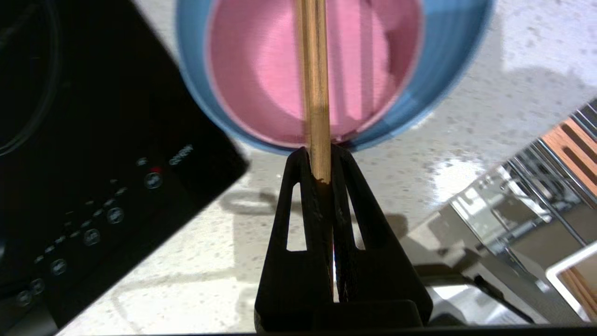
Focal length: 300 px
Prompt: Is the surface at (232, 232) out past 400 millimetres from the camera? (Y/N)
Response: N

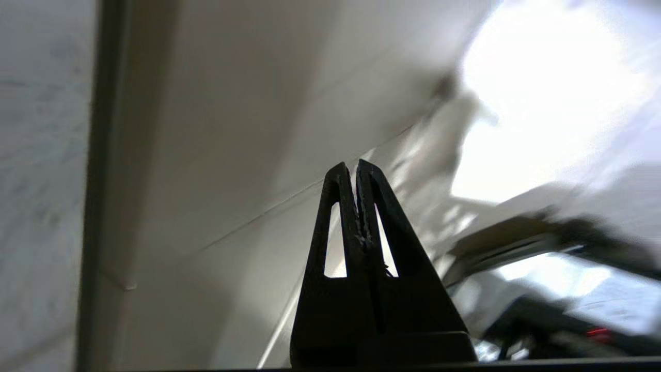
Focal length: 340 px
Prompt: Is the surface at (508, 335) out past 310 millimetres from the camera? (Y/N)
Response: Y

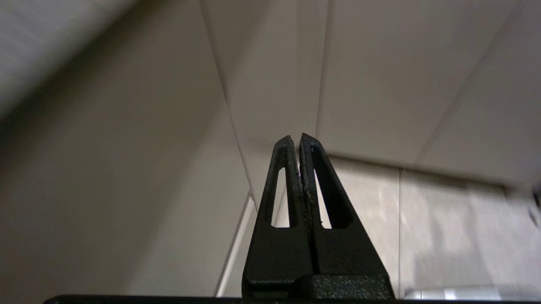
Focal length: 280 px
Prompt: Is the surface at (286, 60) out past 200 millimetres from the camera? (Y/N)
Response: Y

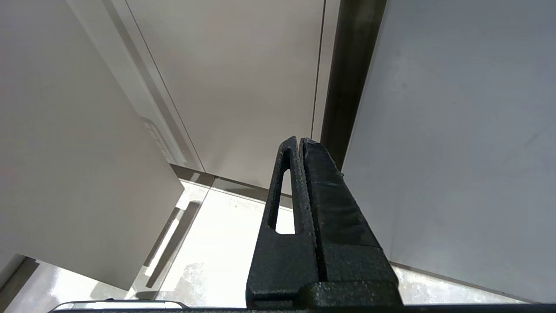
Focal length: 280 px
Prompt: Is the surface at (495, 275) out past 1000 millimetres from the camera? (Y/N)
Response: N

